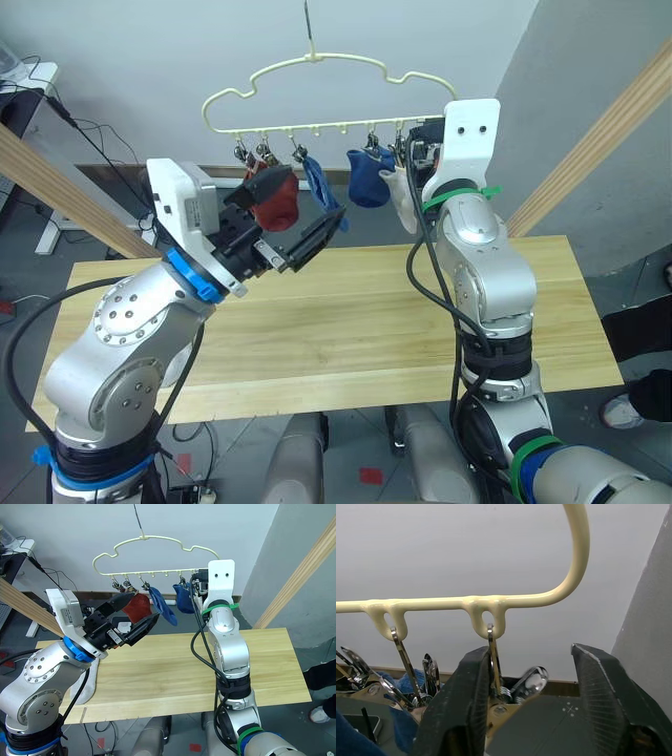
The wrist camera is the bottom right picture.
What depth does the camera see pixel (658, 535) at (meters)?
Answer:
0.675 m
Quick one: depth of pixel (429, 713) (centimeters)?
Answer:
6.5 cm
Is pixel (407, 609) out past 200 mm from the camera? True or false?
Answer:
false
